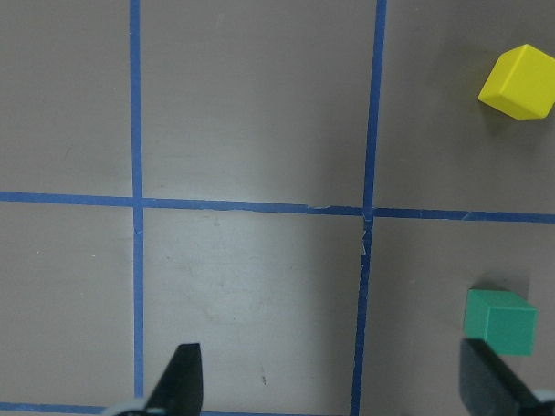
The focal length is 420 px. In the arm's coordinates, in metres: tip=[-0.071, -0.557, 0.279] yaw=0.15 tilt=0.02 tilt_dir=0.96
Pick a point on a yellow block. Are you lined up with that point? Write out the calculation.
Yellow block: pixel (526, 80)
Going straight down, the gripper lands at: (304, 226)
Gap right in the picture ~ 0.201 m
Gap up in the picture ~ 0.137 m
Picture right, in the arm's axes = (cos(yaw), sin(yaw)) = (cos(0.15), sin(0.15)) = (0.989, 0.149)
Picture up, in the arm's axes = (-sin(yaw), cos(yaw)) = (-0.149, 0.989)
Move = gap right * picture right + gap up * picture up = 0.201 * (0.989, 0.149) + 0.137 * (-0.149, 0.989) = (0.178, 0.165) m
New position = tip + move = (-0.071, -0.557) + (0.178, 0.165) = (0.107, -0.392) m
Distance to move = sqrt(0.178**2 + 0.165**2) = 0.243 m
Lined up (within 0.02 m)? 0.243 >= 0.02, so no
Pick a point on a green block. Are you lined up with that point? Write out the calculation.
Green block: pixel (499, 317)
Going straight down, the gripper lands at: (304, 226)
Gap right in the picture ~ 0.186 m
Gap up in the picture ~ -0.088 m
Picture right, in the arm's axes = (cos(yaw), sin(yaw)) = (cos(0.15), sin(0.15)) = (0.989, 0.149)
Picture up, in the arm's axes = (-sin(yaw), cos(yaw)) = (-0.149, 0.989)
Move = gap right * picture right + gap up * picture up = 0.186 * (0.989, 0.149) + (-0.088) * (-0.149, 0.989) = (0.197, -0.059) m
New position = tip + move = (-0.071, -0.557) + (0.197, -0.059) = (0.126, -0.616) m
Distance to move = sqrt(0.197**2 + (-0.059)**2) = 0.206 m
Lined up (within 0.02 m)? 0.206 >= 0.02, so no
